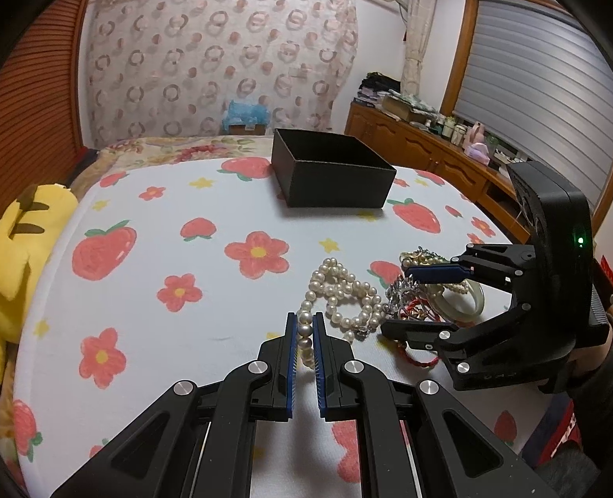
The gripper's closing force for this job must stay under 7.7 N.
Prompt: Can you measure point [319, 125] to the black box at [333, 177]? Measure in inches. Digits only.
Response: 82.0

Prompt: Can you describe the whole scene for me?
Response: A table with a printed white cover stands in a room, with an open black box near its far side and a pile of bead strands and bangles closer to the camera. One black gripper reaches in from the bottom and another device with black jaws reaches in from the right. Behind the table are a patterned curtain, a wooden cabinet with items on top and a window with closed blinds.

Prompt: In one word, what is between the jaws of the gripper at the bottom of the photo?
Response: Pearls

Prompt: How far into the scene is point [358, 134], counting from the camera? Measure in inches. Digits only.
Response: 80.1

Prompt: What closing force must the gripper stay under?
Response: The gripper must stay under 7.7 N.

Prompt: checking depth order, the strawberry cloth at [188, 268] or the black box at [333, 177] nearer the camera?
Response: strawberry cloth

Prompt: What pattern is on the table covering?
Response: It is white with red strawberries, red flowers and small yellow stars.

